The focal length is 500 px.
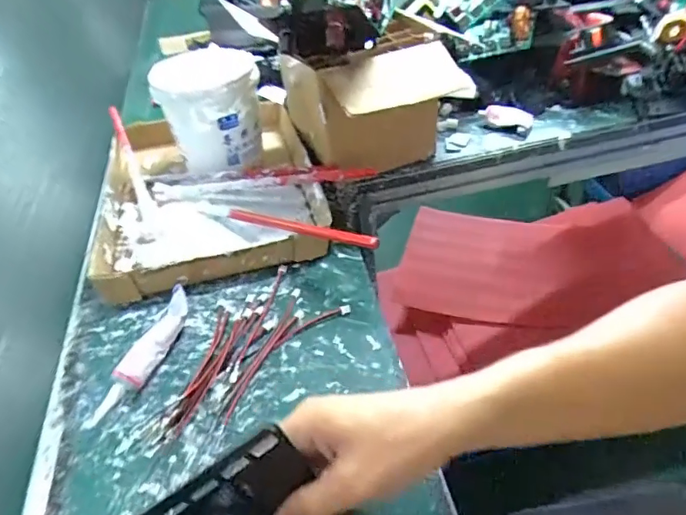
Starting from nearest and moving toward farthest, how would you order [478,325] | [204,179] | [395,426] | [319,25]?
[395,426]
[319,25]
[204,179]
[478,325]

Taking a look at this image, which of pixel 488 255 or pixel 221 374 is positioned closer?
pixel 221 374

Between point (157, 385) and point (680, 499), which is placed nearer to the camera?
point (157, 385)

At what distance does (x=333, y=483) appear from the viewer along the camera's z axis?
0.872 feet

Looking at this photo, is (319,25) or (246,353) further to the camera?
(319,25)

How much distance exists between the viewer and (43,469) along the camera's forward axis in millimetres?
367

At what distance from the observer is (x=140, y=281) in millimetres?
472

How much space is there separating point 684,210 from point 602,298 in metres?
0.36

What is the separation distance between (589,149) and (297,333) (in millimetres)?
457

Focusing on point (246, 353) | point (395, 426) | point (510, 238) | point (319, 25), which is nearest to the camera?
point (395, 426)

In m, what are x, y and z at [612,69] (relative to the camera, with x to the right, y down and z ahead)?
(0.370, -0.258, 0.684)

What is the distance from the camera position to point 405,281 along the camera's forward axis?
1.05 m

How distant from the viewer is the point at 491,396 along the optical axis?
28.7cm

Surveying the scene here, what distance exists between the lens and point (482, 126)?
0.66 meters

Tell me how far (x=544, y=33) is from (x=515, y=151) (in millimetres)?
179

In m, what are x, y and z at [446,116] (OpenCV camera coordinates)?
(0.144, -0.195, 0.689)

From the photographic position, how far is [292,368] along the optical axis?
41.1 cm

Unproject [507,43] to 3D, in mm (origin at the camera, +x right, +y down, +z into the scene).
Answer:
(220, -285, 665)

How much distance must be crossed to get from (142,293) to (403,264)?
675 millimetres

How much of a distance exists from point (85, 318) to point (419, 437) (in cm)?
35.4

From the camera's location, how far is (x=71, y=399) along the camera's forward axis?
412mm

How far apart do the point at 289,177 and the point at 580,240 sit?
79.3 cm

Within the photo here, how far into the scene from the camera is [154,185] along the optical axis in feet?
1.99
